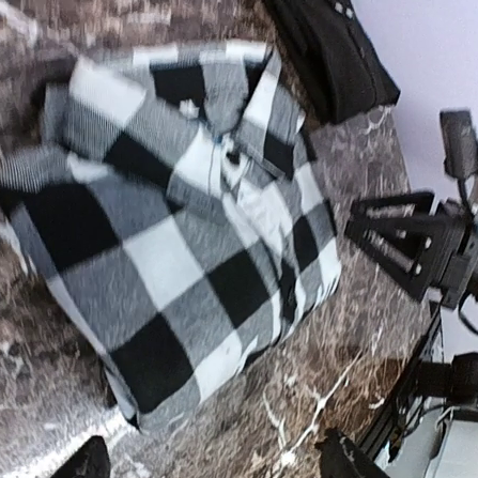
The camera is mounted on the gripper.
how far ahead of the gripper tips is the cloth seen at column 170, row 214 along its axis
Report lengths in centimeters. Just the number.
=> 11.8
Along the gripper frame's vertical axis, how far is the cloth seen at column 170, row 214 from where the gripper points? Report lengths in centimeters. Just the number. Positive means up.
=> 3.1
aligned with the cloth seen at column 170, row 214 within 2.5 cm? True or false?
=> false
